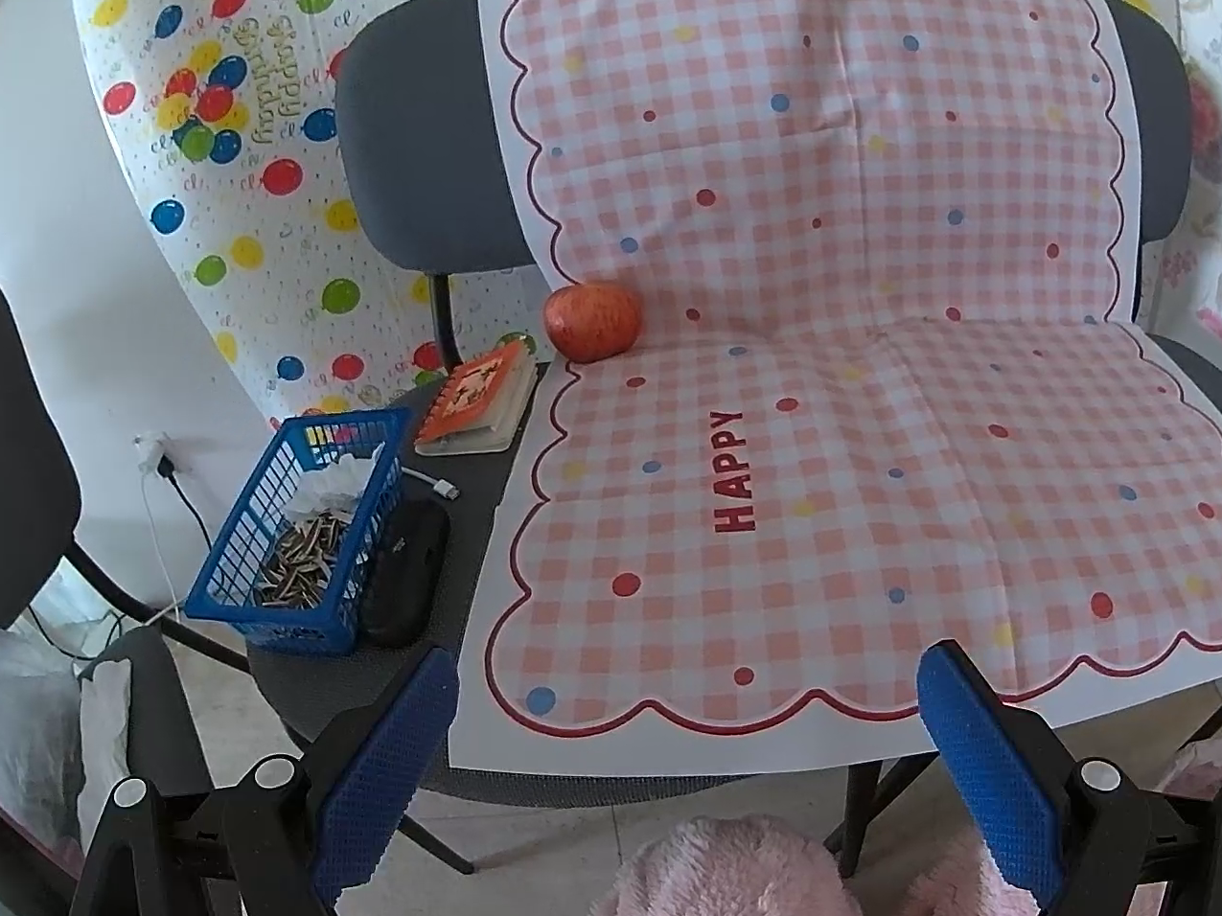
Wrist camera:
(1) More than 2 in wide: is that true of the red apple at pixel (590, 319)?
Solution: yep
